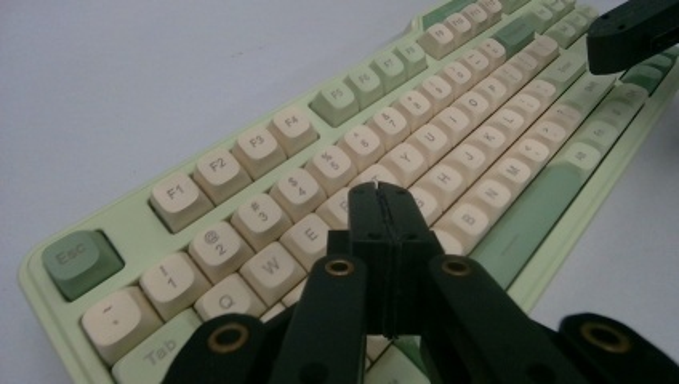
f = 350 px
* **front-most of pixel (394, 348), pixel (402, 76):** Pixel (394, 348)
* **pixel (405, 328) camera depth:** 8cm
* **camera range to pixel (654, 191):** 19cm
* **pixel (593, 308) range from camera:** 15cm
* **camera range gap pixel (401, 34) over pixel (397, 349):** 16cm
